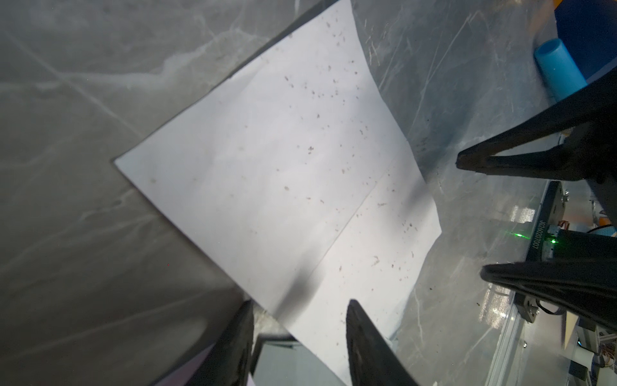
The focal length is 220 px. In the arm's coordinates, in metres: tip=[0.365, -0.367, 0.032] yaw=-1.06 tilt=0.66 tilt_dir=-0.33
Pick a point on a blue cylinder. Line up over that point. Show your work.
Blue cylinder: pixel (556, 52)
Where the gripper would land: (289, 298)
Gap right in the image ≈ 0.335 m
Gap up in the image ≈ 0.189 m
Image right, in the arm's axes = (cos(yaw), sin(yaw)) = (cos(-1.06), sin(-1.06)) = (0.489, -0.872)
Image up, in the arm's axes = (-sin(yaw), cos(yaw)) = (0.872, 0.489)
Move = gap right · image right + gap up · image up = 0.335 · (0.489, -0.872) + 0.189 · (0.872, 0.489) = (0.329, -0.200) m
Goal = tip + move = (0.365, -0.367) + (0.329, -0.200) = (0.694, -0.567) m
Length of the move = √(0.329² + (-0.200)²) = 0.385 m
Already lined up (within 0.02 m)? 0.385 ≥ 0.02, so no
